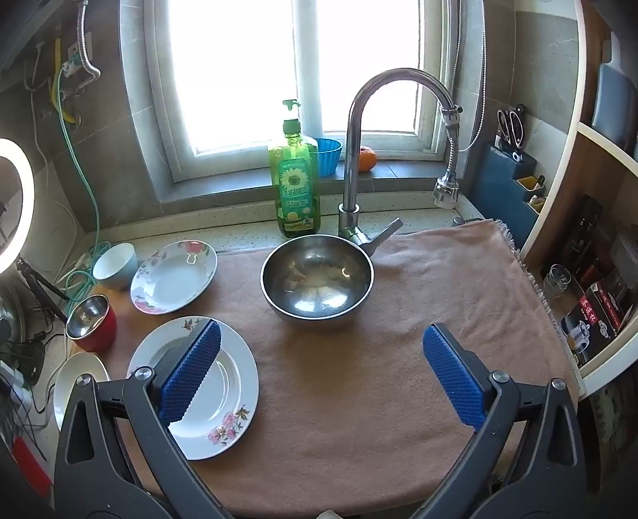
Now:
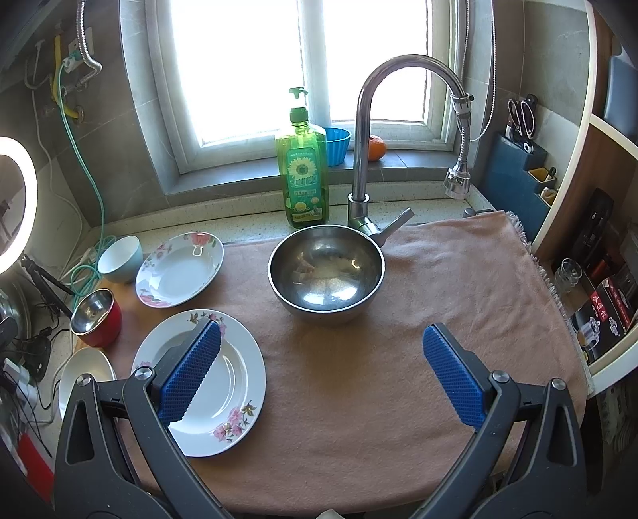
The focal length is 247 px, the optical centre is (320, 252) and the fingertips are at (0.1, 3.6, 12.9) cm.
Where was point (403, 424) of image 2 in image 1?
[394, 427]
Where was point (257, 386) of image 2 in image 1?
[250, 391]
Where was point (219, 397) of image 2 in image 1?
[213, 402]
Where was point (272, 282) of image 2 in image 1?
[264, 290]
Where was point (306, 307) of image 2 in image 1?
[298, 314]
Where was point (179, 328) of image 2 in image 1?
[174, 334]
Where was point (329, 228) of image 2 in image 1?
[320, 238]
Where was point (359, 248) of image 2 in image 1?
[348, 257]
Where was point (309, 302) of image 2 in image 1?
[300, 309]
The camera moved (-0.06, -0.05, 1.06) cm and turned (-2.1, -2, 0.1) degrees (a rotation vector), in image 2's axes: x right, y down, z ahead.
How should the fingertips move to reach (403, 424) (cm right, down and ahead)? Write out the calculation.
In image 1: (394, 427)
Lens distortion: too large to triangulate
Depth by eye ≈ 22.0 cm
Right of the camera ≈ 9.5 cm
Down from the camera ≈ 19.6 cm
From the fingertips = (right, down, depth) - fingertips = (9.5, 19.6, 22.0) - (0.1, 3.6, 12.9) = (9.4, 16.0, 9.1) cm
Between the fingers? no
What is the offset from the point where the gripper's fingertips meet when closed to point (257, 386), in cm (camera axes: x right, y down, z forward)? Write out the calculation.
In image 1: (250, 391)
Lens distortion: too large to triangulate
Depth by eye ≈ 24.0 cm
Right of the camera ≈ -7.0 cm
Down from the camera ≈ 15.0 cm
From the fingertips = (right, down, depth) - fingertips = (-7.0, 15.0, 24.0) - (0.1, 3.6, 12.9) = (-7.1, 11.4, 11.1) cm
Between the fingers? no
